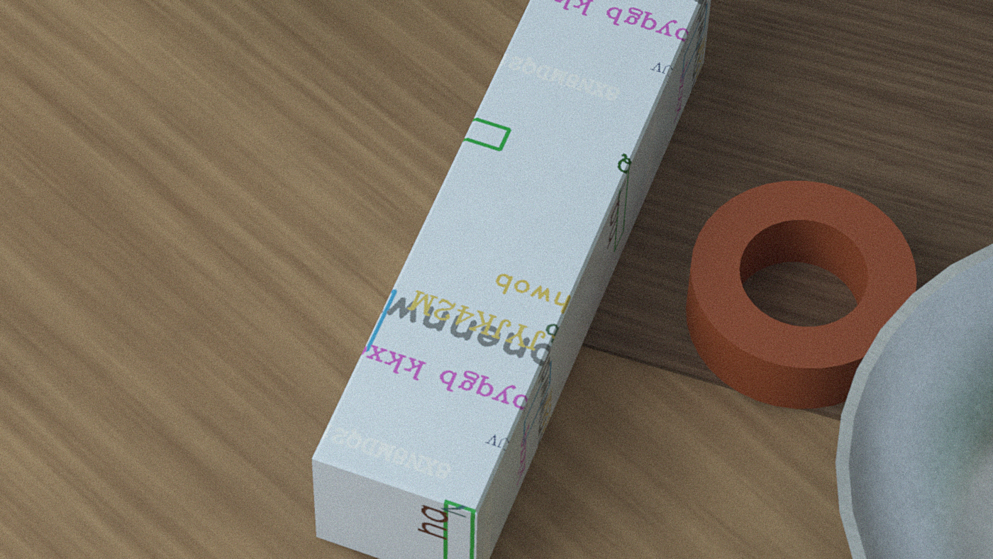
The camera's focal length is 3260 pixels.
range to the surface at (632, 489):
79.9cm
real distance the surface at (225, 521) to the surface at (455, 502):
7.1cm
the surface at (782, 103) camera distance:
86.3cm
